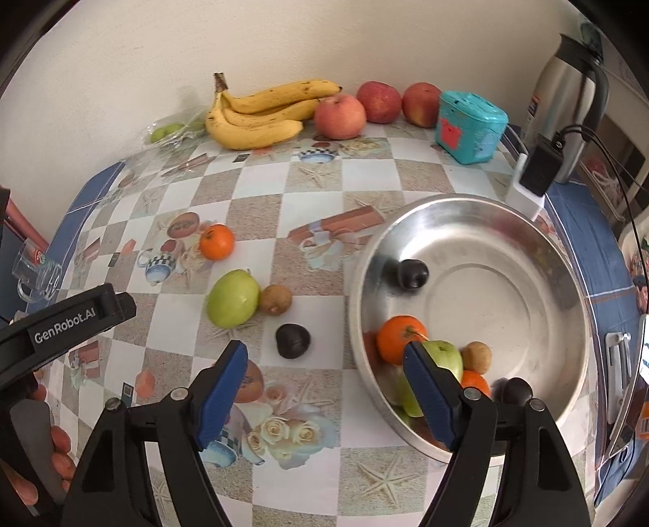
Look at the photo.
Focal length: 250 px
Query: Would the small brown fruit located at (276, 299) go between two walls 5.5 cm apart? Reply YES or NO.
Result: YES.
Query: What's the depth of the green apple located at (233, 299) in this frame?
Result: Around 17.8 cm.
